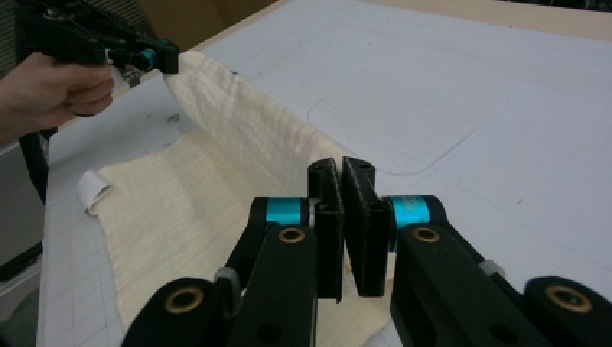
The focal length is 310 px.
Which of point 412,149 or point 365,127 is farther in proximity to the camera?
point 365,127

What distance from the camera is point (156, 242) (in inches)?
10.21

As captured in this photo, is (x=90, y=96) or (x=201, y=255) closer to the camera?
(x=201, y=255)

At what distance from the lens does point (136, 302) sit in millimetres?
224

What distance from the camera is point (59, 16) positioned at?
28.0 cm

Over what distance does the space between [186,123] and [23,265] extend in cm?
140.3

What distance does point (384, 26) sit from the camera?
40.7 centimetres

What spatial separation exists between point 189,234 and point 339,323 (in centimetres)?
14.2

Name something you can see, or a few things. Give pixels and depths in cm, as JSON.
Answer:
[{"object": "cloth", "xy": [238, 123], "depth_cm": 23.4}]

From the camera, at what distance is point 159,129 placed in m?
0.39

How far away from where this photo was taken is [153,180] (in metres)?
0.32

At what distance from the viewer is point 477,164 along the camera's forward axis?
221mm

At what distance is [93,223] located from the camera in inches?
11.89

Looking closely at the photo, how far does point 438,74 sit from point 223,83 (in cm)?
20.4

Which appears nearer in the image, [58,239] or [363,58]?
[58,239]

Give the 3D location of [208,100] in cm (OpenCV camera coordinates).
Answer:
(-8.0, -6.0, 25.9)

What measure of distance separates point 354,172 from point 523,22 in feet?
1.14

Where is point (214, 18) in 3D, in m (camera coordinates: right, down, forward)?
(-0.470, -0.798, 1.610)
